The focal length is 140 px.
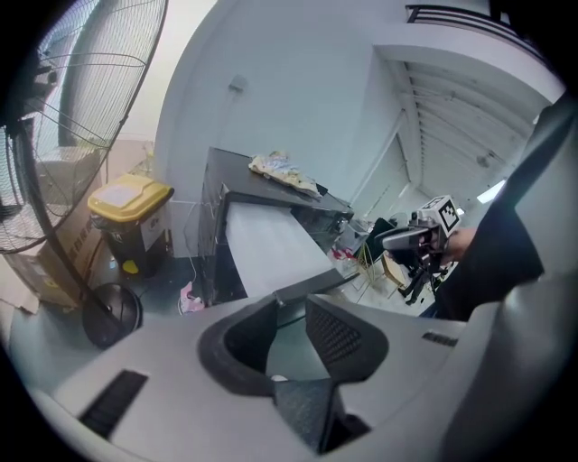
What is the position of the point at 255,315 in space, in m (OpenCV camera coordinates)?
(-0.022, 0.056, 0.079)

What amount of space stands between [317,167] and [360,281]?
2058 millimetres

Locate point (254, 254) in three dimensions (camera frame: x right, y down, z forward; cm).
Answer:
(-5.7, 4.1, 21.7)

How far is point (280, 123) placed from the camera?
0.82 meters

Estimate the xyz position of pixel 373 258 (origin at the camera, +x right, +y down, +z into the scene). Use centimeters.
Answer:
(180.4, 61.3, 258.6)

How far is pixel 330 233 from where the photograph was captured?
0.59 meters

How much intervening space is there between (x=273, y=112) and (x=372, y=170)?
175.3 cm

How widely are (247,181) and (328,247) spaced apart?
1.680ft

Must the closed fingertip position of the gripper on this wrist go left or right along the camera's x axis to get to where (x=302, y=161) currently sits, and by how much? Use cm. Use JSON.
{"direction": "right", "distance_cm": 11.9}

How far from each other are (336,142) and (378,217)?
13.669 ft

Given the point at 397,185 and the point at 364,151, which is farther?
the point at 397,185

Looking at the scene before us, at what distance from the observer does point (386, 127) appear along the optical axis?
137.0 centimetres

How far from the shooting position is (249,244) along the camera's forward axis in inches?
8.98

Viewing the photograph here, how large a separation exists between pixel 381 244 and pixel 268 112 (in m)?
1.00

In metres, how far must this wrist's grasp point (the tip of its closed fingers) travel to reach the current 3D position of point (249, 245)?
0.14

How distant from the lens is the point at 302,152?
106.6 cm

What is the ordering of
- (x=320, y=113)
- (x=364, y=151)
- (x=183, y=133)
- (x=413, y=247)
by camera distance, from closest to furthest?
(x=413, y=247) → (x=183, y=133) → (x=320, y=113) → (x=364, y=151)

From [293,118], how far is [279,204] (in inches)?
35.85

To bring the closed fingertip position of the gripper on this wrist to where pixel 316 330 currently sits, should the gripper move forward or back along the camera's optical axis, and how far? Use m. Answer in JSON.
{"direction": "back", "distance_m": 0.023}

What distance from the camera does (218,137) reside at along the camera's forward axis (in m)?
0.69

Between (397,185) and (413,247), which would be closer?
(413,247)

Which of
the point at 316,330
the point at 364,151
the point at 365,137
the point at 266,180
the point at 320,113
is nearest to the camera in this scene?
the point at 316,330

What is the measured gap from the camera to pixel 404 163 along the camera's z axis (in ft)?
9.09

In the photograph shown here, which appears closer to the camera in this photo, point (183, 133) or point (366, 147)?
point (183, 133)

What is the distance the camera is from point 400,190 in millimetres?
3900

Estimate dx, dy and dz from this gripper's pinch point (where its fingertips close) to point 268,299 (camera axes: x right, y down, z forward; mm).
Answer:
(-24, 1, -11)

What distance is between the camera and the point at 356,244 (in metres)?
1.75
